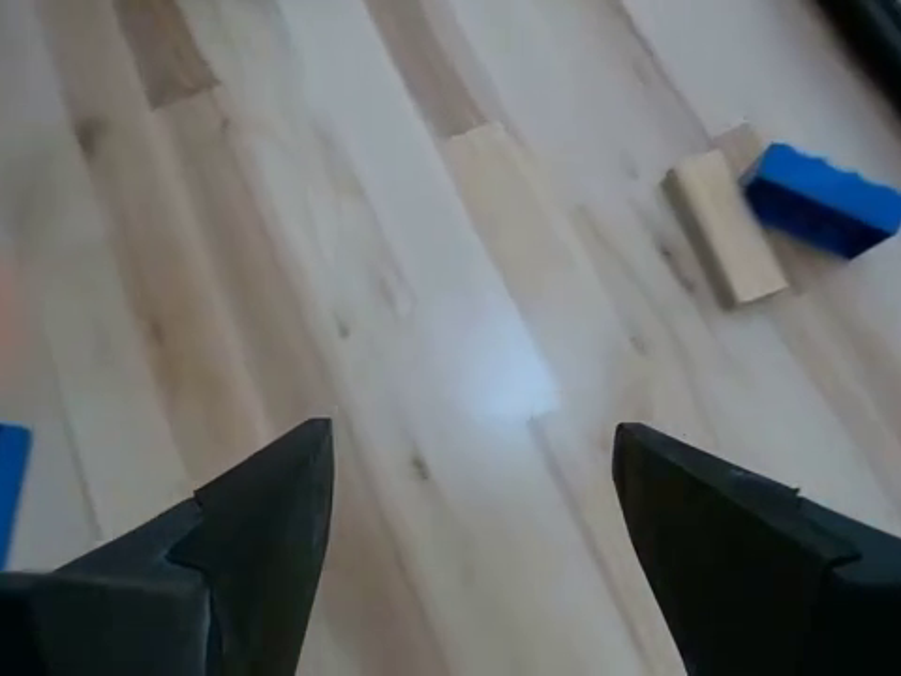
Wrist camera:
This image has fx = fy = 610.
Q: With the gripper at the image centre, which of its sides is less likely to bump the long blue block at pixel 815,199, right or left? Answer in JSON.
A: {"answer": "left"}
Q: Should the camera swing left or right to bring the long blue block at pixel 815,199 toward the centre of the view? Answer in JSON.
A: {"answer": "right"}
